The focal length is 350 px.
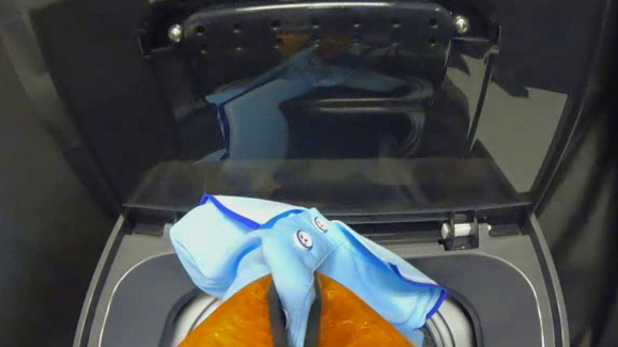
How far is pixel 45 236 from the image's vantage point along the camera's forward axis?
236 mm

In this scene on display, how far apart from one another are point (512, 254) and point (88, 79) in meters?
0.363

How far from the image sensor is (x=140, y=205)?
0.308 metres

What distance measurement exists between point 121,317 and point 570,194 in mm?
1048

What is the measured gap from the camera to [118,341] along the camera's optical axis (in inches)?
9.55

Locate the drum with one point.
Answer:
[464,328]

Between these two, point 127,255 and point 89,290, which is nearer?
point 89,290

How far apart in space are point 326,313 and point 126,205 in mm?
265

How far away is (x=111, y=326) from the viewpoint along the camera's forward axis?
0.248 meters

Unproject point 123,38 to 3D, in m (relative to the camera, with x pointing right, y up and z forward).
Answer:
(-0.111, 0.090, 0.173)

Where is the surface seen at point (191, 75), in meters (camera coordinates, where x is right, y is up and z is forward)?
(-0.072, 0.068, 0.198)

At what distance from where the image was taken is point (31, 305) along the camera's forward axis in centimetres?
20.2

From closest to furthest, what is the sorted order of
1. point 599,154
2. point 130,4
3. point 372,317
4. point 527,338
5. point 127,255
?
point 372,317, point 130,4, point 527,338, point 127,255, point 599,154

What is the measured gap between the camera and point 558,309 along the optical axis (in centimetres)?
20.1

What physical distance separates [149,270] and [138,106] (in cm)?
18.3

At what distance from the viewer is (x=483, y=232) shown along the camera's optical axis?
0.909 ft

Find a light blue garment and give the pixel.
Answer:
(293, 253)

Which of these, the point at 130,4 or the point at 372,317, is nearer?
the point at 372,317

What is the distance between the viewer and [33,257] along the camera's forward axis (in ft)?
0.715

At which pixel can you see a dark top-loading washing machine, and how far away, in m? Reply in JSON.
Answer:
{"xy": [111, 317], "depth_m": 0.253}
